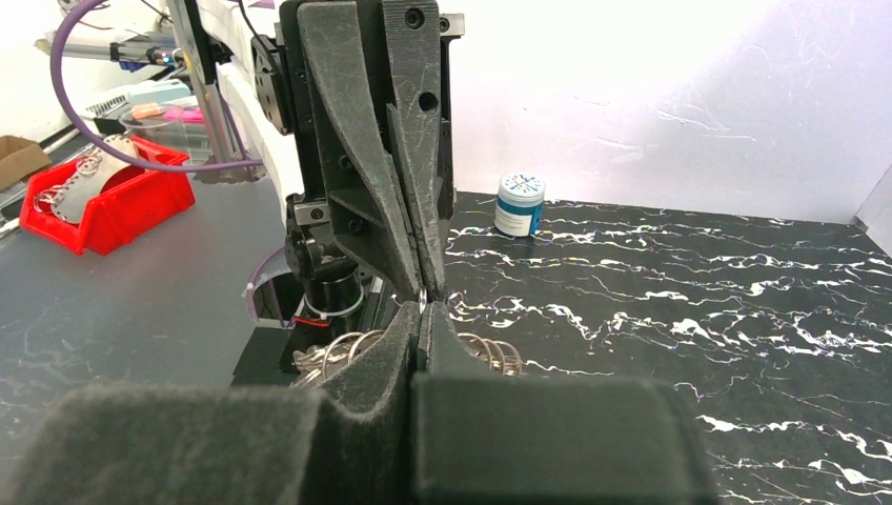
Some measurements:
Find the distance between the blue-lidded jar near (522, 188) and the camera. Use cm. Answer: It's 62.1 cm away.
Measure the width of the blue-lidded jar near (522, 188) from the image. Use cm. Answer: Around 6.2 cm, I'd say.
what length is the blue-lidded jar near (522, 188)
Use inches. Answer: Somewhere around 3.4 in.
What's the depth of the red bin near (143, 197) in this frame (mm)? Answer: Somewhere near 602 mm.
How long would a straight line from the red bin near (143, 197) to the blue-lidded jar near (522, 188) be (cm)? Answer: Close to 50.7 cm.
